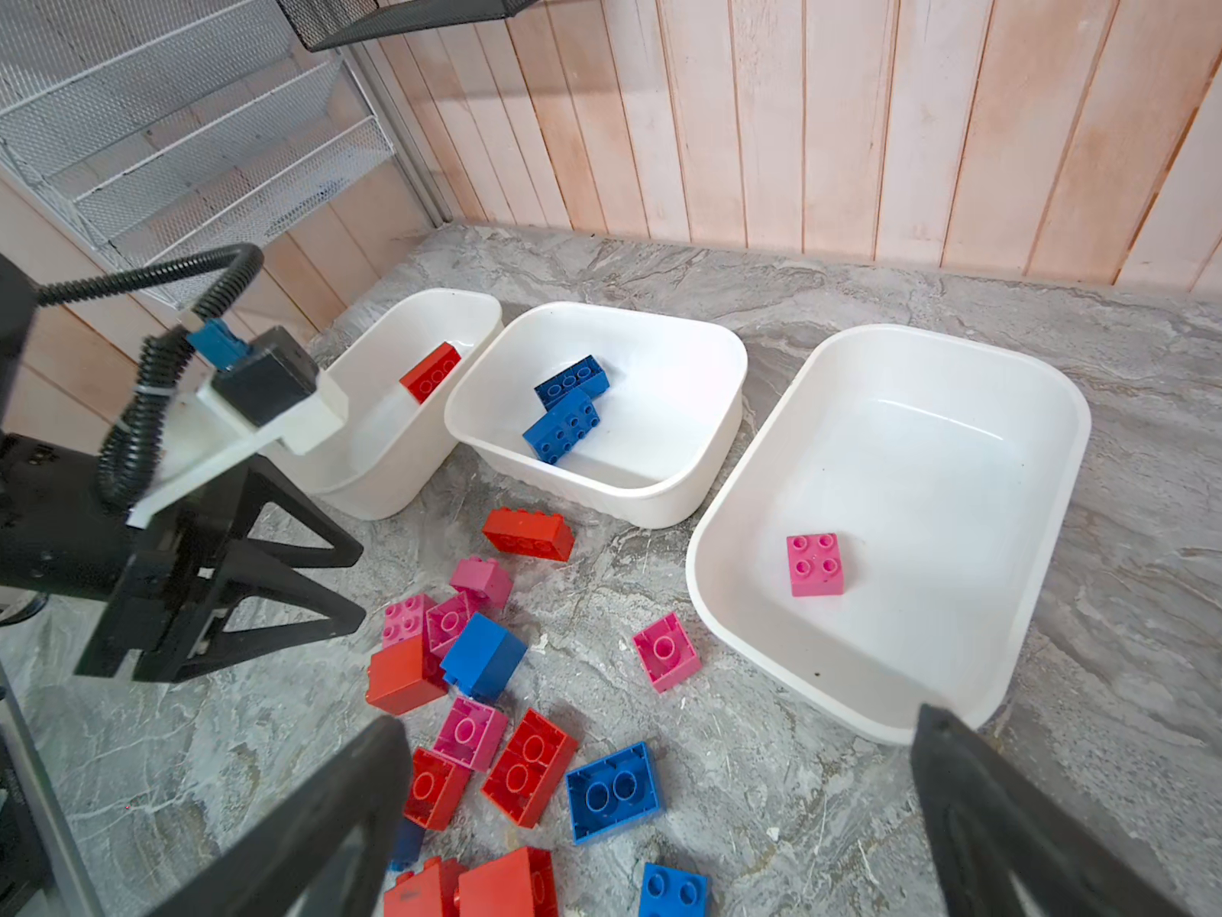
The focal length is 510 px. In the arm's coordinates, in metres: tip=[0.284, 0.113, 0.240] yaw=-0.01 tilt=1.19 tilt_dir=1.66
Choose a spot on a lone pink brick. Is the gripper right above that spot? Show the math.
Lone pink brick: at (666, 652)
Going straight down, the gripper lands at: (757, 855)
Gap right in the image ≈ -0.043 m
Gap up in the image ≈ 0.098 m
Image right, in the arm's axes = (cos(yaw), sin(yaw)) = (cos(-0.01), sin(-0.01)) = (1.000, -0.010)
Image up, in the arm's axes = (-sin(yaw), cos(yaw)) = (0.010, 1.000)
Move = gap right × image right + gap up × image up = -0.043 × (1.000, -0.010) + 0.098 × (0.010, 1.000) = (-0.042, 0.098) m
Goal = tip + move = (0.284, 0.113) + (-0.042, 0.098) = (0.242, 0.211) m
Distance to move = √((-0.042)² + 0.098²) = 0.107 m
Lined up (within 0.02 m)? 0.107 ≥ 0.02, so no
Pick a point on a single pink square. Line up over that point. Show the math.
Single pink square: at (815, 564)
Going straight down, the gripper lands at: (757, 855)
Gap right in the image ≈ 0.057 m
Gap up in the image ≈ 0.136 m
Image right, in the arm's axes = (cos(yaw), sin(yaw)) = (cos(-0.01), sin(-0.01)) = (1.000, -0.010)
Image up, in the arm's axes = (-sin(yaw), cos(yaw)) = (0.010, 1.000)
Move = gap right × image right + gap up × image up = 0.057 × (1.000, -0.010) + 0.136 × (0.010, 1.000) = (0.058, 0.135) m
Goal = tip + move = (0.284, 0.113) + (0.058, 0.135) = (0.342, 0.248) m
Distance to move = √(0.058² + 0.135²) = 0.147 m
Lined up before the move (within 0.02 m)? 0.147 ≥ 0.02, so no
